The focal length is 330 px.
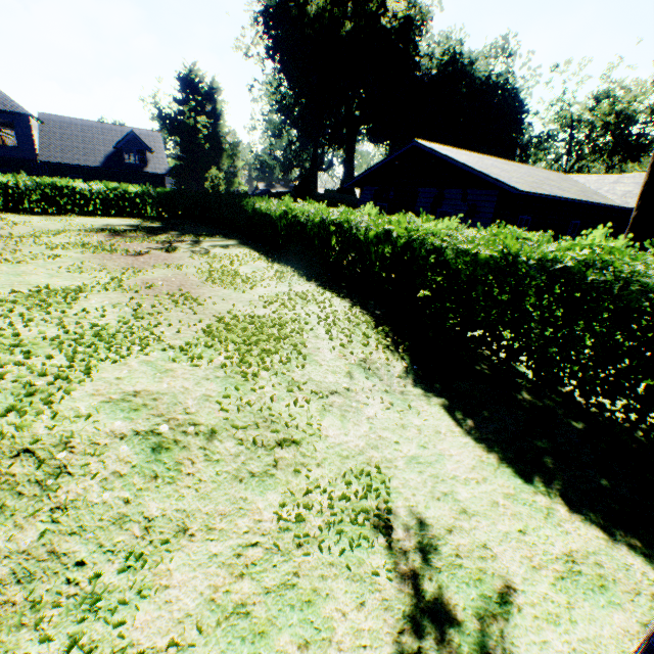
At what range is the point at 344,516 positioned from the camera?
155 inches

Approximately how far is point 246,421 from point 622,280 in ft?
19.8

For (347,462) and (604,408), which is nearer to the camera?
(347,462)

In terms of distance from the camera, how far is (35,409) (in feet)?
13.0

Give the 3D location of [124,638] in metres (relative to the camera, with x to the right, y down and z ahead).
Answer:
(-1.68, 2.57, 2.70)

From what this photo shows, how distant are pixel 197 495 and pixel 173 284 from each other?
6.99m

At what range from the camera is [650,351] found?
4844mm

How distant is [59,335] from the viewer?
18.6 feet

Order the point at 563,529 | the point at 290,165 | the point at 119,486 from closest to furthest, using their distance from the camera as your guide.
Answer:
the point at 119,486 < the point at 563,529 < the point at 290,165

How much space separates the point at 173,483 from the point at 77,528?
907 millimetres

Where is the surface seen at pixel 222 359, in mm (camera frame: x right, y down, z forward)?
(-1753, 539, 5473)

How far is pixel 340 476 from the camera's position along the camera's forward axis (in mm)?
4461

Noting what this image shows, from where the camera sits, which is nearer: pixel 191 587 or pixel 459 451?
pixel 191 587

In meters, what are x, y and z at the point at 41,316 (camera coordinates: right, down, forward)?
(-5.81, -0.22, 6.65)

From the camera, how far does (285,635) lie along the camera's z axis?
2.82m

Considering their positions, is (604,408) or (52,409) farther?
(604,408)

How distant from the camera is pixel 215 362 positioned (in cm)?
555

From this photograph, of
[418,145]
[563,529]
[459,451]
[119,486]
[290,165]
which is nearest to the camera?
[119,486]

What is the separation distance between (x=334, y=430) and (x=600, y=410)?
470 cm

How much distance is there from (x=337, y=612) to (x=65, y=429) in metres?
3.59

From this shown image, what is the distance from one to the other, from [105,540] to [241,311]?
515 cm

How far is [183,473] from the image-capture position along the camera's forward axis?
3.89m

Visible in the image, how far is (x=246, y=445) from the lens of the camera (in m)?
4.24
